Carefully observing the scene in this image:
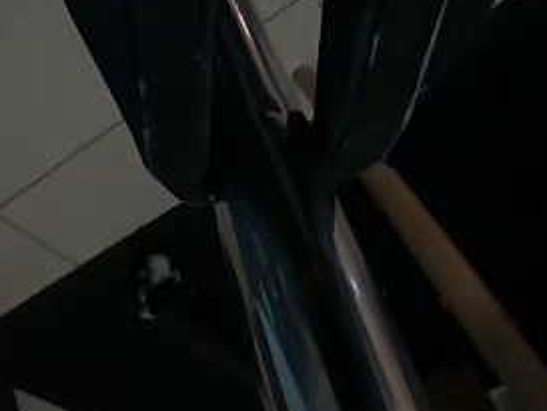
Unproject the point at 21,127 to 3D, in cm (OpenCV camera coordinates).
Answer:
(-30.1, -9.3, 93.0)

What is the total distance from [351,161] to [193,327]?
3.304ft

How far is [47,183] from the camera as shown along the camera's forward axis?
3.283 ft

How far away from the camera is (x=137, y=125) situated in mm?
88

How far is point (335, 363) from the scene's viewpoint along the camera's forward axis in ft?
0.294

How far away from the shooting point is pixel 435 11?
0.253 feet

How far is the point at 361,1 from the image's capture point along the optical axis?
0.078 metres

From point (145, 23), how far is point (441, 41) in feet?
0.096

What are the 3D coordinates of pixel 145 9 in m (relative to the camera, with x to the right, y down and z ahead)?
(-0.011, -0.017, 0.071)

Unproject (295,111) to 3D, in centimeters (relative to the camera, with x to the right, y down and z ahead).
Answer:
(0.3, -1.2, 10.9)

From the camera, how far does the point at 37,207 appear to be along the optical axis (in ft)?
3.362

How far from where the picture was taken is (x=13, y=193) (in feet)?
3.272

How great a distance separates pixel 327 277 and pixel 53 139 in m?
0.908

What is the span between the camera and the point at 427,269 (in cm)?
82.7

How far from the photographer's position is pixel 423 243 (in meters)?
0.827
